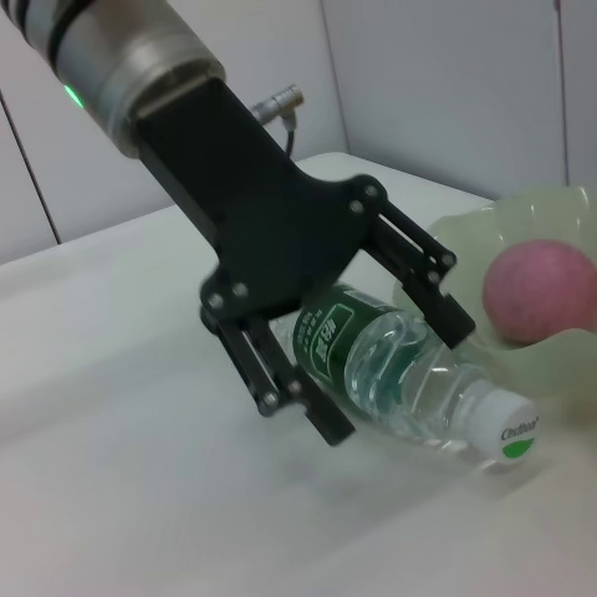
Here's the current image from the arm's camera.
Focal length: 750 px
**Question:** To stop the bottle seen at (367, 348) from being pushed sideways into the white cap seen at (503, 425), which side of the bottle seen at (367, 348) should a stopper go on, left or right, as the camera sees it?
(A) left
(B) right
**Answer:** (B)

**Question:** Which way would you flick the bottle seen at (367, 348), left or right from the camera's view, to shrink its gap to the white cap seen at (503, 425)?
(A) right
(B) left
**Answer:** (A)

